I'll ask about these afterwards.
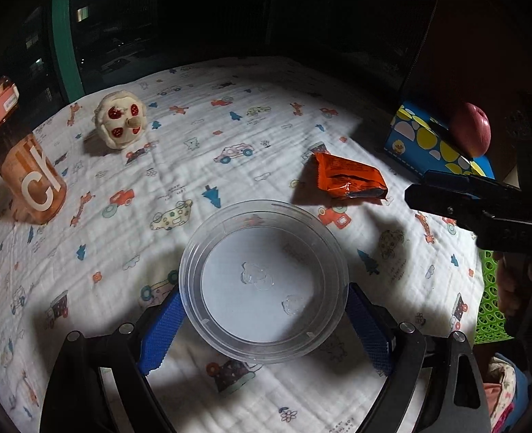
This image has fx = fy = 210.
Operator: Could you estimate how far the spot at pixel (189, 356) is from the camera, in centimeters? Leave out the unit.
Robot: 12.9
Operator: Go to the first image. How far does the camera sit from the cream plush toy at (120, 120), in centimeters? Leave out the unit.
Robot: 20.9
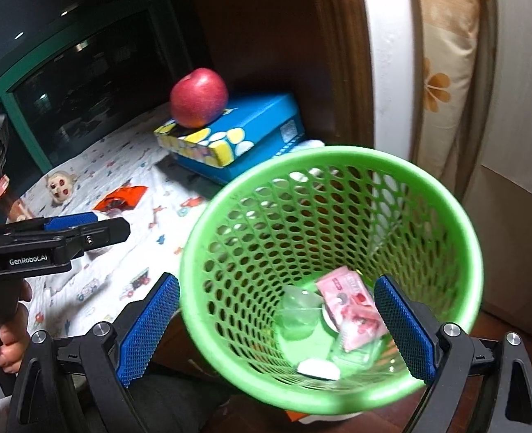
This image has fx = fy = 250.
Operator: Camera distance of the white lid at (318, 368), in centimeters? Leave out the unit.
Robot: 28.7
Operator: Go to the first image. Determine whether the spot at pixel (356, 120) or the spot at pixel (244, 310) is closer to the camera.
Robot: spot at pixel (244, 310)
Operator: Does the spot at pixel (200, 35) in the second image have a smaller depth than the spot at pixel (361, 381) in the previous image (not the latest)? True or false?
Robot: false
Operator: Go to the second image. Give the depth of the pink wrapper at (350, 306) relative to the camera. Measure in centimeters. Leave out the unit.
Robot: 35.7
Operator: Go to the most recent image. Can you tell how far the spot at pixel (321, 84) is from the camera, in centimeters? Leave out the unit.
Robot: 30.5
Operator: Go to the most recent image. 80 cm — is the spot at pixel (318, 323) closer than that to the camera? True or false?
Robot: true
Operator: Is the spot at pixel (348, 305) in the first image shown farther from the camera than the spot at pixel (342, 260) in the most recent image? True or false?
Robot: false
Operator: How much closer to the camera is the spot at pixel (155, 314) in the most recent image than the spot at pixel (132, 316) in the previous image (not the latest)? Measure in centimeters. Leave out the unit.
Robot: 4.7
